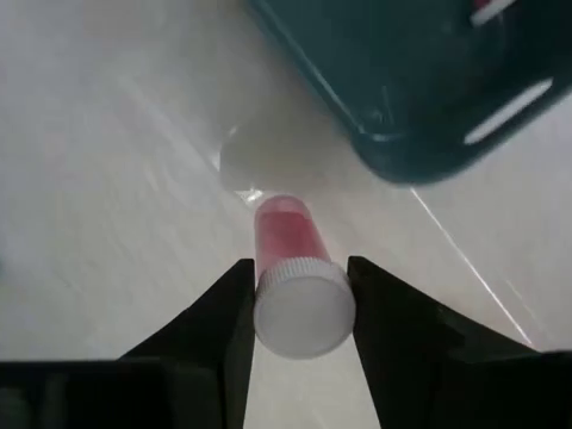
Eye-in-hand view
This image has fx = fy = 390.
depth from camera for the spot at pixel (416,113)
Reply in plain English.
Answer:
25.1 cm or so.
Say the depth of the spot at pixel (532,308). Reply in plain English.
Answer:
Depth: 28.3 cm.
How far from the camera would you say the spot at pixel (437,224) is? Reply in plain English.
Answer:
27.1 cm.
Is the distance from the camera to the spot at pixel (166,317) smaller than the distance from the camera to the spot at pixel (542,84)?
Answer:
No
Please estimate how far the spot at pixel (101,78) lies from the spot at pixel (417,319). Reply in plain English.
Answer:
Approximately 25.8 cm.
